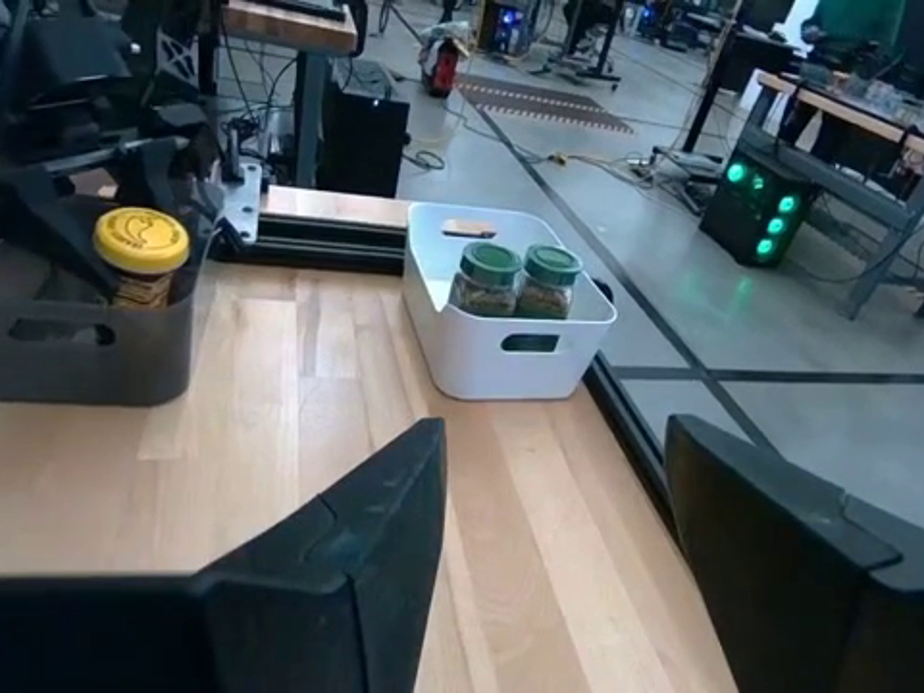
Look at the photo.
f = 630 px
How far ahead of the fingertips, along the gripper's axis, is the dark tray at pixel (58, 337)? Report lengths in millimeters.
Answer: 252 mm from the fingertips.
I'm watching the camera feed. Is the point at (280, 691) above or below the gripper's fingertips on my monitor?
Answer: The point at (280, 691) appears below the gripper's fingertips in the shot.
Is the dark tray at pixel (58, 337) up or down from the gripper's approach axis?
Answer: The gripper should go down.
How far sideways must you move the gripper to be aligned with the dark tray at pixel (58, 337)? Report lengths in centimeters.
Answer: 26.6 cm left, roughly.
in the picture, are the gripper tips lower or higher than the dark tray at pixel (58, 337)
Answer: In the picture, the gripper tips appear lower than the dark tray at pixel (58, 337).
